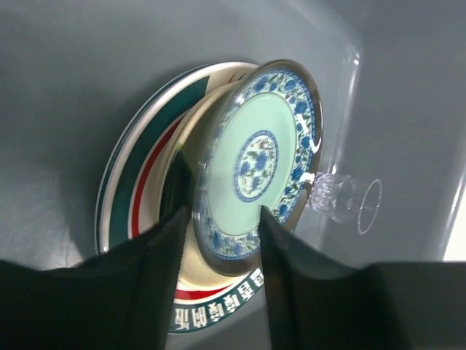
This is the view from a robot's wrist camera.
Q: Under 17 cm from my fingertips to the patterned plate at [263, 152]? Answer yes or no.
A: Yes
